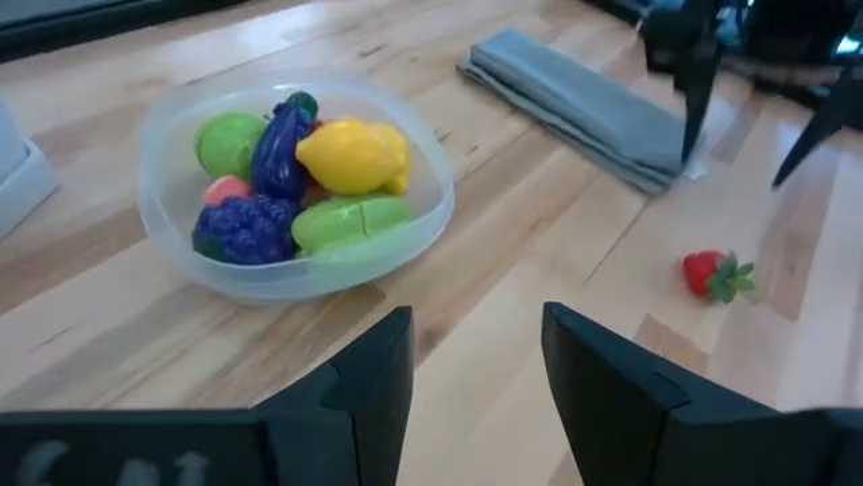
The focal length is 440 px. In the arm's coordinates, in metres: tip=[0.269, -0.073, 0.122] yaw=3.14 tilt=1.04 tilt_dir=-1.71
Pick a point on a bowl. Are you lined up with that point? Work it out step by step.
Bowl: at (298, 203)
Going straight down, the gripper lands at: (396, 457)
Error right in the picture ≈ -0.070 m
Error up in the picture ≈ 0.130 m
Picture right, in the arm's axes = (cos(yaw), sin(yaw)) = (cos(3.14), sin(3.14)) = (-1.000, 0.002)
Picture up, in the arm's axes = (-sin(yaw), cos(yaw)) = (-0.002, -1.000)
Move = error right * picture right + error up * picture up = -0.070 * (-1.000, 0.002) + 0.130 * (-0.002, -1.000) = (0.070, -0.130) m
Goal = tip + move = (0.269, -0.073) + (0.070, -0.130) = (0.339, -0.203) m
Length of the move = sqrt(0.070^2 + (-0.130)^2) = 0.148 m
Lined up (within 0.02 m)? 0.148 >= 0.02, so no
